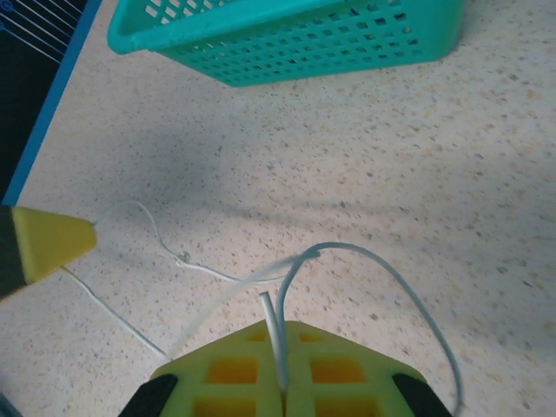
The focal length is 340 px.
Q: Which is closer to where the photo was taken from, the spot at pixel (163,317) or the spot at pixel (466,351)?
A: the spot at pixel (466,351)
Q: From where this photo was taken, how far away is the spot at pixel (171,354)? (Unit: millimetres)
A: 265 millimetres
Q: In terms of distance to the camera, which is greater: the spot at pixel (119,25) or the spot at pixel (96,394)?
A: the spot at pixel (96,394)
